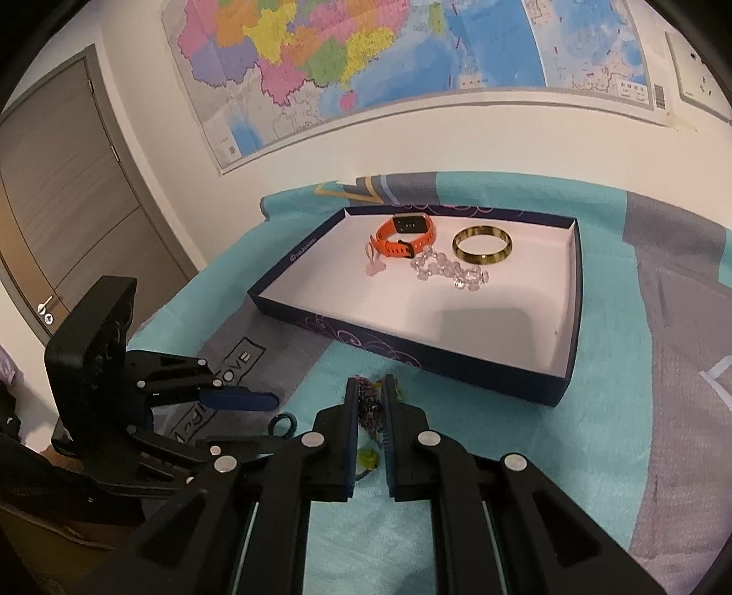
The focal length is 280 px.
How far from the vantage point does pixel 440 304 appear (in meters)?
0.225

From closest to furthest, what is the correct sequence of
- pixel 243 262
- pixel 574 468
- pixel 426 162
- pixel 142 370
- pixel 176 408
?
pixel 574 468 < pixel 142 370 < pixel 176 408 < pixel 426 162 < pixel 243 262

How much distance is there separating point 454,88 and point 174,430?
48.7cm

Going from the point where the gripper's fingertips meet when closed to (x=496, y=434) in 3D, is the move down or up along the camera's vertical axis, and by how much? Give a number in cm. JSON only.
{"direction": "down", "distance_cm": 3.1}

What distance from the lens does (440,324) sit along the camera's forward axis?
0.692ft

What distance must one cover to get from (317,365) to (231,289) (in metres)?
0.234

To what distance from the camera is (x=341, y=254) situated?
33.1 cm

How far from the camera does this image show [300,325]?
0.841 ft

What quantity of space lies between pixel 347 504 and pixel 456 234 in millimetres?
271

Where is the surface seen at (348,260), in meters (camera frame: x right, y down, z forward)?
(-0.022, -0.064, 0.317)

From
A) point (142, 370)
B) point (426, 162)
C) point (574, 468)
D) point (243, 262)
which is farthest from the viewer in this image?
point (243, 262)

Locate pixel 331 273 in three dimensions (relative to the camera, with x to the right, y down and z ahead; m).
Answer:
(-0.040, -0.048, 0.309)

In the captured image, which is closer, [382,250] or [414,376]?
[414,376]

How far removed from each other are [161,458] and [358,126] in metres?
0.458

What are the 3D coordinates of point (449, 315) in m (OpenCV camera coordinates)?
(0.064, -0.001, 0.214)

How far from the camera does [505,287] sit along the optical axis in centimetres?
21.4

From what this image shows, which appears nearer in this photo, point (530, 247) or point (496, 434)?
point (496, 434)

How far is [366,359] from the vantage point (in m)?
0.212

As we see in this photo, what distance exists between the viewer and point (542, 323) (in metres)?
0.178

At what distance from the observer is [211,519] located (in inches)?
1.71

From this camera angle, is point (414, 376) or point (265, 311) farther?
point (265, 311)

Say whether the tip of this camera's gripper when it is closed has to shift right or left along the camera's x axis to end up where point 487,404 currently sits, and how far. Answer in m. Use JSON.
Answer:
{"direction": "right", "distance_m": 0.072}

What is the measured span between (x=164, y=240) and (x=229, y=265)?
1058mm

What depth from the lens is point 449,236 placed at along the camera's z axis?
28.9 centimetres

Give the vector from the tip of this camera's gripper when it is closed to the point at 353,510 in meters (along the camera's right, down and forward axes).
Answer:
(-0.009, 0.074, 0.003)

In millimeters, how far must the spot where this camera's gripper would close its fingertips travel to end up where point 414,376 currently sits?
66

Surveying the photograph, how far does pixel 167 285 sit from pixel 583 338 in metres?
1.569
